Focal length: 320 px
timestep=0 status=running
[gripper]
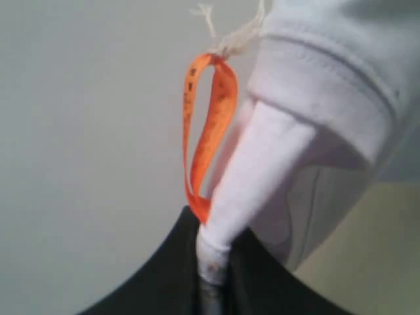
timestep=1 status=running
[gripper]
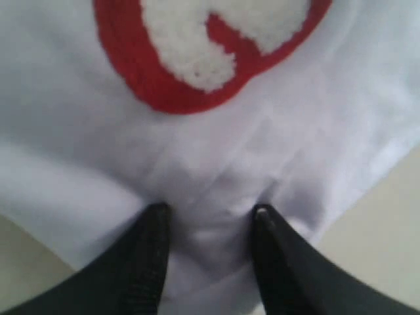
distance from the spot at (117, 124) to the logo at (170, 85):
0.8in.
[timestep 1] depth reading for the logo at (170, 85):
3.4in.
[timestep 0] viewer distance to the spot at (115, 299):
2.5in.
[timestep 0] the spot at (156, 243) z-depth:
15.2in.
